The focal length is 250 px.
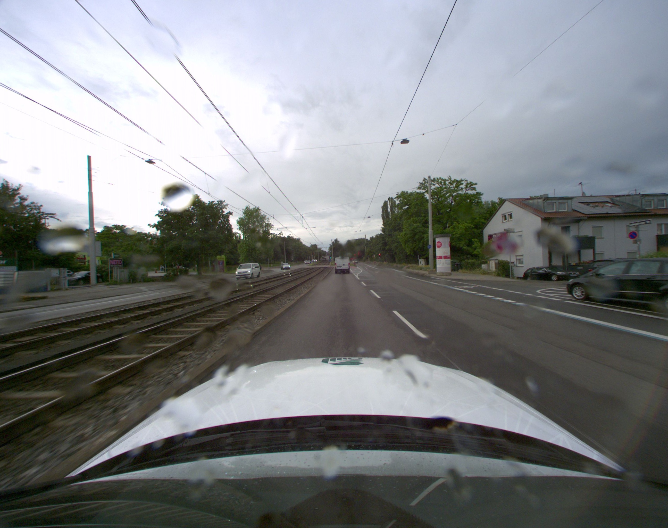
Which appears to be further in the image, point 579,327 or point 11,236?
point 11,236

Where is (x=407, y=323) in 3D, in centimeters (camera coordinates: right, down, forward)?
(178, 158, 651)

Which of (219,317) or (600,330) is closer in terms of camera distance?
(600,330)

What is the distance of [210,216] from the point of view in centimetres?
3418

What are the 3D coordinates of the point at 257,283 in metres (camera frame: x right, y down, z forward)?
(-7.50, 1.91, 23.17)

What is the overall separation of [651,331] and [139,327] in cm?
1241

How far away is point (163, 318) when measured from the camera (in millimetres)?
8490

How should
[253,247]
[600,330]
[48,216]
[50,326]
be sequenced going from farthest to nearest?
[253,247] > [48,216] > [50,326] > [600,330]

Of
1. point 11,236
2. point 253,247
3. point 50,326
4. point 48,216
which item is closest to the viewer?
point 50,326

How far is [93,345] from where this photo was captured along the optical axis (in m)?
5.43

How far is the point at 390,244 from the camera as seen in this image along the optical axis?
5961 centimetres

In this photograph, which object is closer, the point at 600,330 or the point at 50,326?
the point at 600,330

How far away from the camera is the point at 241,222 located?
62.6m

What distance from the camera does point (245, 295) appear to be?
543 inches

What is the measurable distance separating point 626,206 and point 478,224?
585 inches

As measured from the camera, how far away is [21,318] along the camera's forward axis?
9933 mm

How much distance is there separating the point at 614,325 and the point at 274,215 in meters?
27.4

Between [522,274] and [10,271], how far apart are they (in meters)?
45.9

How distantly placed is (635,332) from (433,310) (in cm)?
427

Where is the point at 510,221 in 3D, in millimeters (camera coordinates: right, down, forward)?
(20656, -4889, 29993)

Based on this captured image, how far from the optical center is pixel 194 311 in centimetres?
924

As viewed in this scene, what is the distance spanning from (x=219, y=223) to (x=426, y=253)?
108ft

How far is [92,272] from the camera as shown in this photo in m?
26.6
